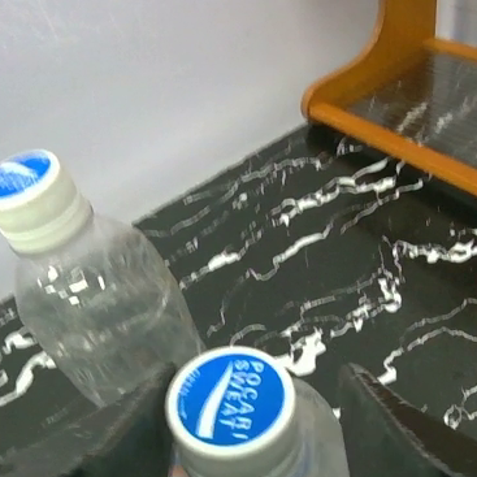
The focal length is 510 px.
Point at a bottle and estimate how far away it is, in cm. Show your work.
Location: (102, 303)
Opposite edges: (18, 308), (139, 233)
Size in pixels = √((139 - 18)² + (308 - 233)²) = 142 px
Physical size ≈ 5.6 cm
Depth = focal length × physical size / size in pixels = 510 × 5.6 / 142 = 20.1 cm
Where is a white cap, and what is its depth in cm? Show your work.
Location: (29, 194)
Opposite edges: (5, 160), (62, 242)
Size in pixels = √((62 - 5)² + (242 - 160)²) = 100 px
Physical size ≈ 3.4 cm
Depth = focal length × physical size / size in pixels = 510 × 3.4 / 100 = 17.3 cm
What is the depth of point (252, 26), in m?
0.521
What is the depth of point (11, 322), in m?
0.442
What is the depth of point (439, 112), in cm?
50.9
